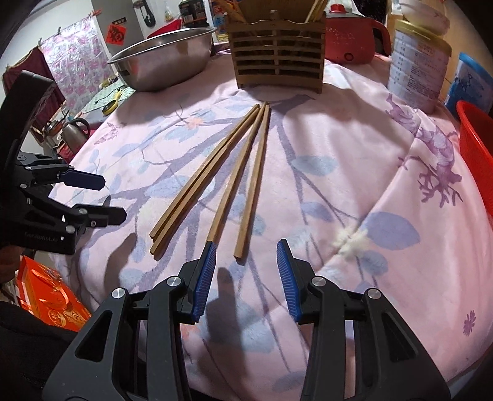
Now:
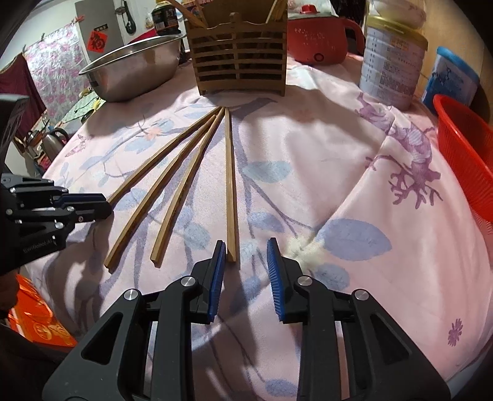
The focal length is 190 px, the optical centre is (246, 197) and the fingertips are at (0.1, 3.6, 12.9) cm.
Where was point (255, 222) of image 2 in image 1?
[308, 210]
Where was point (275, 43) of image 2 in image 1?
[314, 42]
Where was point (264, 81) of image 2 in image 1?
[302, 79]
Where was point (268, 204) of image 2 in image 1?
[318, 195]
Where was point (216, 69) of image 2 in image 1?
[255, 63]
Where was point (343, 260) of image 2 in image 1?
[382, 248]
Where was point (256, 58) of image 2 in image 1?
[295, 55]
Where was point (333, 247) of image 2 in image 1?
[374, 237]
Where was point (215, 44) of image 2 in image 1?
[255, 39]
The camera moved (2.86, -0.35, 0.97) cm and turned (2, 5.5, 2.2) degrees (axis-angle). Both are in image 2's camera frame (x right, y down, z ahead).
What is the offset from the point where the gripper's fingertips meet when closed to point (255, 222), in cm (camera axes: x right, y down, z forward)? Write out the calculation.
Same point in image 1: (308, 210)
Lens distortion: too large to triangulate
Depth ≈ 14.0 cm
Right of the camera = (x − centre x) × depth / focal length = (255 − 246) × 14.0 / 190 = 0.7 cm
Down from the camera = (y − centre y) × depth / focal length = (222 − 197) × 14.0 / 190 = 1.8 cm
From the fingertips = (right, down, depth) − fingertips = (0.7, 1.8, 14.0) − (0.1, 3.6, 12.9) = (0.6, -1.8, 1.1) cm
Between the fingers? no
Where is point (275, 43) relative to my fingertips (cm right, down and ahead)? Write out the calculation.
Same point in image 1: (314, 42)
Lens distortion: too large to triangulate
Depth ≈ 19.0 cm
Right of the camera ≈ 3.8 cm
Down from the camera ≈ -20.6 cm
From the fingertips = (right, down, depth) − fingertips = (3.8, -20.6, 19.0) − (0.1, 3.6, 12.9) = (3.7, -24.2, 6.1) cm
Between the fingers? no
